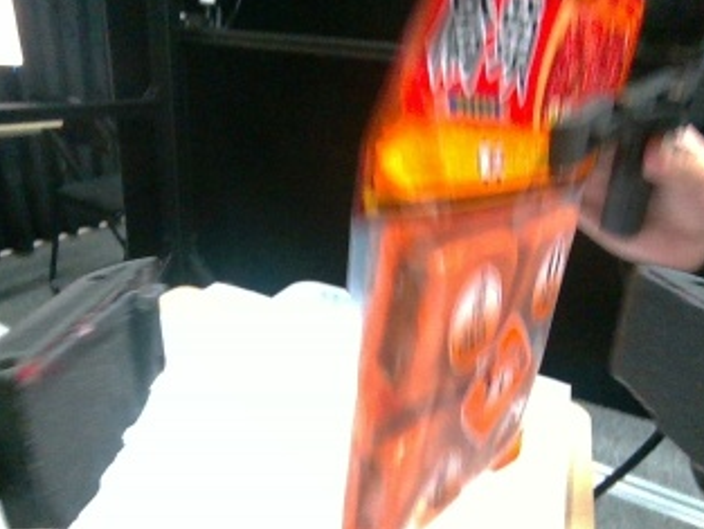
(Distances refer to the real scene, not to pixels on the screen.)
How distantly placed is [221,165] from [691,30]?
56.92 inches

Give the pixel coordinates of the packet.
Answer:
(464, 275)

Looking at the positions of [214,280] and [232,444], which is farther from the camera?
[214,280]

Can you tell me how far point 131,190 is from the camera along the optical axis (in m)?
1.495

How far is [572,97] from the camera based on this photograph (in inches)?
8.08

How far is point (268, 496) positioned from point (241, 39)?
1271 millimetres

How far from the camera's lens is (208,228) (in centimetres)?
165.6

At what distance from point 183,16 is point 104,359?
5.104 ft

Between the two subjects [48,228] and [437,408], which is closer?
[437,408]

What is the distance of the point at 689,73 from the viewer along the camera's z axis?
0.754 feet

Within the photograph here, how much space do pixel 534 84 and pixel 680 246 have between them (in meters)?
0.193

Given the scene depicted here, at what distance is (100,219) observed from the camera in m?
2.643

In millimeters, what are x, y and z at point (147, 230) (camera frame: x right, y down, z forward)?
(-666, -109, 1575)

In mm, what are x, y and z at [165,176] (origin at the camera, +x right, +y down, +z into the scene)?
(-579, -271, 1502)

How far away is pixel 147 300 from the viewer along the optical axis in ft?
0.269

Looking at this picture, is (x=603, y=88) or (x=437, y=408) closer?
(x=437, y=408)

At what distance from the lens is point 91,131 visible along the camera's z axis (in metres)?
1.735

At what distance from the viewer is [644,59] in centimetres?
25.5
